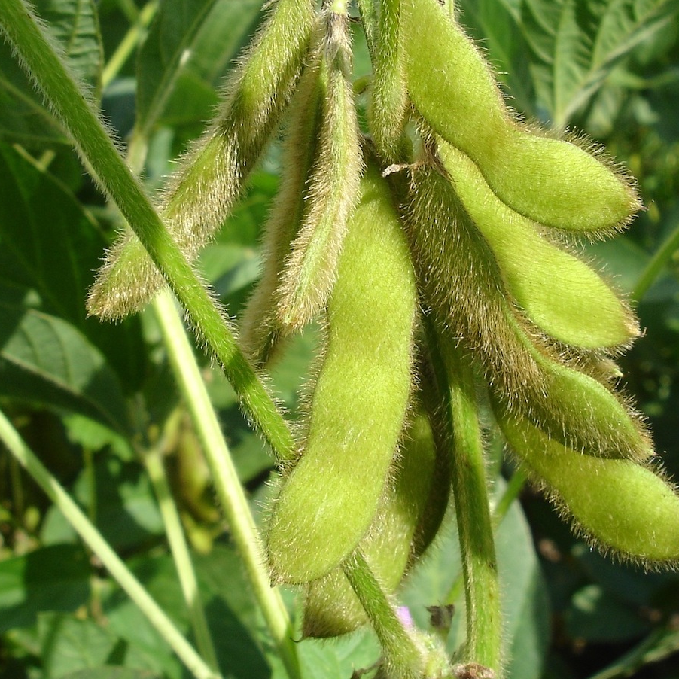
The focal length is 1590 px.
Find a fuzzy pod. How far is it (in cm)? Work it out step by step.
Position in the image: (350, 398)
Edge pixels: (308, 581), (388, 190)
Span in pixels = sqrt((388 - 308)^2 + (581 - 190)^2) = 399 px
Actual span: about 5.0 cm
Distance = focal length * actual span / span in pixels = 1590 * 5.0 / 399 = 19.9 cm
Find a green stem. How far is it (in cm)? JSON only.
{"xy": [43, 477], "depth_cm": 27.5}
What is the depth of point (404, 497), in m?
0.214
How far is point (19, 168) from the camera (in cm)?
30.0
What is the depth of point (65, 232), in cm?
30.3
